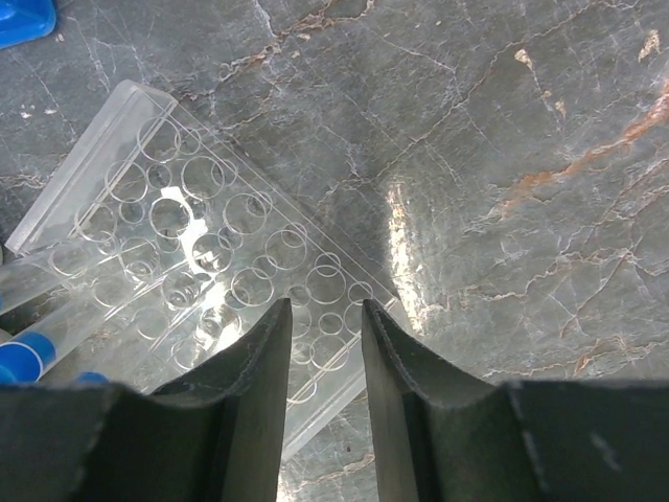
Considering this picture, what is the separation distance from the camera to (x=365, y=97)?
0.16 m

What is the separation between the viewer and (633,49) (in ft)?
0.51

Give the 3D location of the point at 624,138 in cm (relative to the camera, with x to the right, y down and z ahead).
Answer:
(11.9, -4.6, 16.4)

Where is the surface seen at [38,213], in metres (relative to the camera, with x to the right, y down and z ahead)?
(-0.128, -0.017, 0.175)

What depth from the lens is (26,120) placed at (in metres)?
0.17

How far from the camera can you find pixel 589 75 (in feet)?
0.52

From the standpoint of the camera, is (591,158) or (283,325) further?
(591,158)

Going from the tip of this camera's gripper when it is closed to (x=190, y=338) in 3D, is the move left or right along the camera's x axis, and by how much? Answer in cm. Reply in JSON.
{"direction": "left", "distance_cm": 6.4}

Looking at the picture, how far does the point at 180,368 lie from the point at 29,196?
0.10 meters

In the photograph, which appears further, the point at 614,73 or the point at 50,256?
the point at 50,256

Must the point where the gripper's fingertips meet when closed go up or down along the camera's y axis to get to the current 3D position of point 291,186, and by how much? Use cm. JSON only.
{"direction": "up", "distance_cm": 4.8}

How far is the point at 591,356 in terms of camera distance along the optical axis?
0.19m

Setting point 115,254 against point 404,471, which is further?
point 115,254

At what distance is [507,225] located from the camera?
0.17m

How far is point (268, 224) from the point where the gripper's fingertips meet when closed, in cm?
4.9

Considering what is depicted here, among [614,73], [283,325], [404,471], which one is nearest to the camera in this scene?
[404,471]

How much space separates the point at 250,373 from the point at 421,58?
0.448 ft

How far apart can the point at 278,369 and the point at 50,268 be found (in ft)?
0.44

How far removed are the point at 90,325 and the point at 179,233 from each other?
6.0 centimetres

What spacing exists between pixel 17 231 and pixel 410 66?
182 mm

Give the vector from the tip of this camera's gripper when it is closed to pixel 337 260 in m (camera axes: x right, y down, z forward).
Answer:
(0.004, -0.017, 0.029)

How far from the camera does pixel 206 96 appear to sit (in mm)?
164

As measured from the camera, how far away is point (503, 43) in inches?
6.19

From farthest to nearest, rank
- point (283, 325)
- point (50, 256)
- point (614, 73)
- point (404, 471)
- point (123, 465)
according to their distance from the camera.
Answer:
1. point (50, 256)
2. point (614, 73)
3. point (283, 325)
4. point (404, 471)
5. point (123, 465)

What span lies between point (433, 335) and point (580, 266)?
0.07m

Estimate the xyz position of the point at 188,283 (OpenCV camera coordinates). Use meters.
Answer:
(-0.064, 0.014, 0.182)

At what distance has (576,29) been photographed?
0.15m
